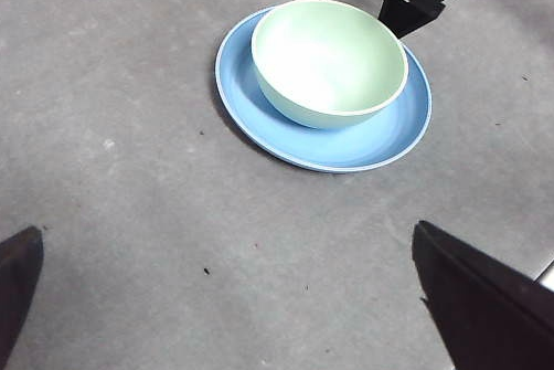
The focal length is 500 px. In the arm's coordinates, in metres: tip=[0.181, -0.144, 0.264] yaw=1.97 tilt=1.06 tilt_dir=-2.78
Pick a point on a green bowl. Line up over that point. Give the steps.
Green bowl: pixel (330, 66)
Where the gripper would land: below the image
Error right in the image ≈ 0.116 m
Error up in the image ≈ 0.306 m
Image right, in the arm's axes = (cos(yaw), sin(yaw)) = (cos(1.97), sin(1.97)) = (-0.389, 0.921)
Image up, in the arm's axes = (-sin(yaw), cos(yaw)) = (-0.921, -0.389)
Move = error right × image right + error up × image up = 0.116 × (-0.389, 0.921) + 0.306 × (-0.921, -0.389) = (-0.327, -0.012) m
New position = tip + move = (0.181, -0.144) + (-0.327, -0.012) = (-0.146, -0.156) m
Length of the move = √((-0.327)² + (-0.012)²) = 0.327 m
Lined up to begin with (within 0.02 m)? 0.327 ≥ 0.02, so no
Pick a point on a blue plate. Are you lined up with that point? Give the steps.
Blue plate: pixel (372, 144)
Where the gripper would land: below the image
Error right in the image ≈ 0.141 m
Error up in the image ≈ 0.211 m
Image right, in the arm's axes = (cos(yaw), sin(yaw)) = (cos(1.97), sin(1.97)) = (-0.389, 0.921)
Image up, in the arm's axes = (-sin(yaw), cos(yaw)) = (-0.921, -0.389)
Move = error right × image right + error up × image up = 0.141 × (-0.389, 0.921) + 0.211 × (-0.921, -0.389) = (-0.249, 0.048) m
New position = tip + move = (0.181, -0.144) + (-0.249, 0.048) = (-0.068, -0.096) m
Length of the move = √((-0.249)² + 0.048²) = 0.254 m
Lined up (within 0.02 m)? 0.254 ≥ 0.02, so no
